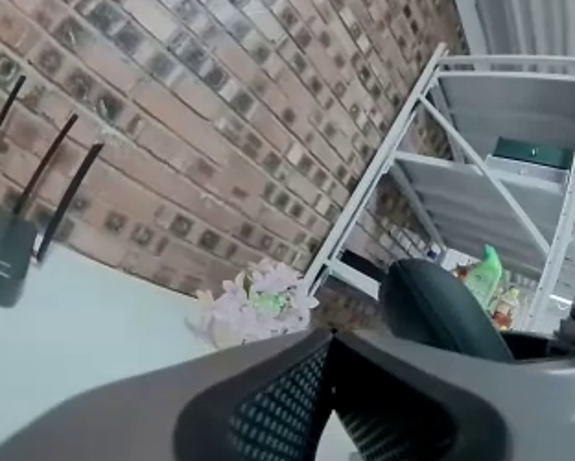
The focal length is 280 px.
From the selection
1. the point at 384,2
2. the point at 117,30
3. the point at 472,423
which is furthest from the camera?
the point at 384,2

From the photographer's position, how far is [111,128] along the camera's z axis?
1.517 feet

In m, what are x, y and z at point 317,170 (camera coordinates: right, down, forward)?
(0.086, -0.173, 0.788)

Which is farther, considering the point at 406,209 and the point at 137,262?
the point at 406,209

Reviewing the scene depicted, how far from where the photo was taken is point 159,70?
46.9 cm

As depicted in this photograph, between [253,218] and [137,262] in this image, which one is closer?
[137,262]

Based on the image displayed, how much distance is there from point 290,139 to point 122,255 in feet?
1.56

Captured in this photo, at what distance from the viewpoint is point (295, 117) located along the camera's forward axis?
2.232ft

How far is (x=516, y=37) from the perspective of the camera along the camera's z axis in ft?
3.34

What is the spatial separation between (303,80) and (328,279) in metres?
0.66

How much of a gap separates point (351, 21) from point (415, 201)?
76.4 centimetres

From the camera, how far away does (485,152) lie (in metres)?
1.13

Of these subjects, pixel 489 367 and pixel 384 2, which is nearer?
pixel 489 367

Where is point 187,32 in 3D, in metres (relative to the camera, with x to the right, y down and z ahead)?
(-0.213, -0.385, 0.465)

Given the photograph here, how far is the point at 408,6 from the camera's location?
2.511ft

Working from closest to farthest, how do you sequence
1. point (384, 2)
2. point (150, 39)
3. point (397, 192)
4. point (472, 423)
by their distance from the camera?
1. point (472, 423)
2. point (150, 39)
3. point (384, 2)
4. point (397, 192)

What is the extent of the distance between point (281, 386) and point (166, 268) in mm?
614

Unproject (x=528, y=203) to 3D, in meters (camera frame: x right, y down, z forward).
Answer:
(0.662, -0.056, 0.599)

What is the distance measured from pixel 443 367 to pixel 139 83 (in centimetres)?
59.6

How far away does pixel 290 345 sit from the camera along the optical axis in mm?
96

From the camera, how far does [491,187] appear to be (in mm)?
650

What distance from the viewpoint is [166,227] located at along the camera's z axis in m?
0.59

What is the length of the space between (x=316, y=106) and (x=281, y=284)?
1.593 ft
